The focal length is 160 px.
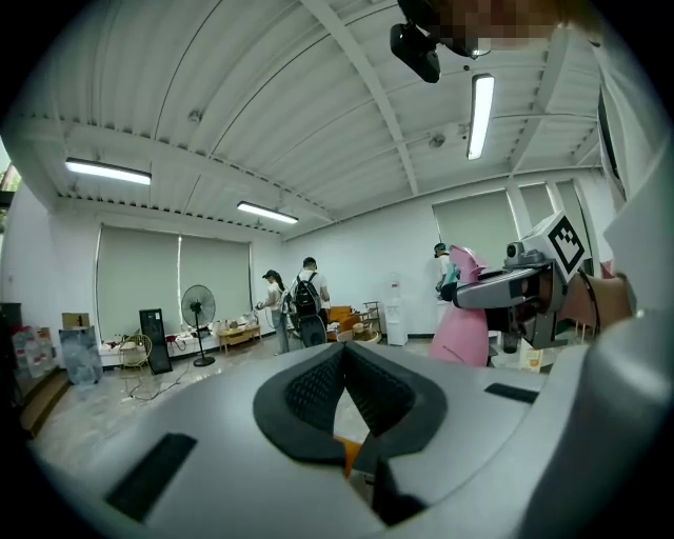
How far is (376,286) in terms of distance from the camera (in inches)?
125.31

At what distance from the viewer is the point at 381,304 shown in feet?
10.174

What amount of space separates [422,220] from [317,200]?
206.5 cm

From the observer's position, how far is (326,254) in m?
3.827

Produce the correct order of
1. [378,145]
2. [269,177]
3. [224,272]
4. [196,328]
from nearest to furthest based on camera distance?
[378,145] < [269,177] < [196,328] < [224,272]

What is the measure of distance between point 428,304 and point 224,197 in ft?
13.390

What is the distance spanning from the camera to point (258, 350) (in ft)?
9.254

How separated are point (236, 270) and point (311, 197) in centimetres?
252.7

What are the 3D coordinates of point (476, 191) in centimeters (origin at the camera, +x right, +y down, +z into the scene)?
(259.0, -143.1, 224.0)

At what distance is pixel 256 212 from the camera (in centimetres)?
228.9

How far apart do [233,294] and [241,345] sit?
4.016 feet

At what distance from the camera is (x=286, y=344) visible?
264.3 cm

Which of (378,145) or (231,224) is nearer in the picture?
(378,145)

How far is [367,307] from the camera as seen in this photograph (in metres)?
3.229

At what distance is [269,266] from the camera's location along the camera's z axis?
13.739 ft

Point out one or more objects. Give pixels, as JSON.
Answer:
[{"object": "bottle", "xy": [462, 317]}]

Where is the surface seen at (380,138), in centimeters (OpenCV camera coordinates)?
(50.0, -151.9, 153.1)

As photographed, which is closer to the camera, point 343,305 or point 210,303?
point 210,303
